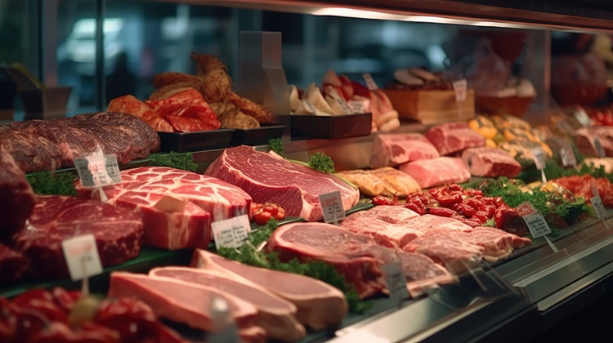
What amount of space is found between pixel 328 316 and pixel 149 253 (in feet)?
2.86

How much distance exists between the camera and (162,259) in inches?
115

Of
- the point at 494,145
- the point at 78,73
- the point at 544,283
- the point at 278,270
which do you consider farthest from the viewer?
the point at 78,73

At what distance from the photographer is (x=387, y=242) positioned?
350cm

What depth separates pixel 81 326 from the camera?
1.98 m

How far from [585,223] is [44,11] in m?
5.04

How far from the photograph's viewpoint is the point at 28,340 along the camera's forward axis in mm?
1914

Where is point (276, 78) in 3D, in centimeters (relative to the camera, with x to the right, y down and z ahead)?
(-19, -60, 468)

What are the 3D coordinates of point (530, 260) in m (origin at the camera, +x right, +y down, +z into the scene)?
(1.14, 0.45, 3.65)

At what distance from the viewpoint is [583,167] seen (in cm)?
564

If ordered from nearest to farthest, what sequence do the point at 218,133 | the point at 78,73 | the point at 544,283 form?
the point at 544,283 → the point at 218,133 → the point at 78,73

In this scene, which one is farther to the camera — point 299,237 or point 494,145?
point 494,145

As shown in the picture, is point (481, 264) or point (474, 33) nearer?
point (481, 264)

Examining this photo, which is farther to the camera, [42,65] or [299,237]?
[42,65]

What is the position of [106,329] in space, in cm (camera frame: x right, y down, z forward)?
(-55, 43, 197)

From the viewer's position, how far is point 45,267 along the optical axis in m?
2.56

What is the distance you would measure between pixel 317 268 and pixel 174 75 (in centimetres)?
238

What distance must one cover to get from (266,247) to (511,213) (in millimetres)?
1577

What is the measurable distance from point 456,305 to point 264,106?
2220 millimetres

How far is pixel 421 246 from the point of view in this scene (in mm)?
3393

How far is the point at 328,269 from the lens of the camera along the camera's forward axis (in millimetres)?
2748

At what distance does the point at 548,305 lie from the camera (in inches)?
129

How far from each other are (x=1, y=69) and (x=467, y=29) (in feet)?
13.3
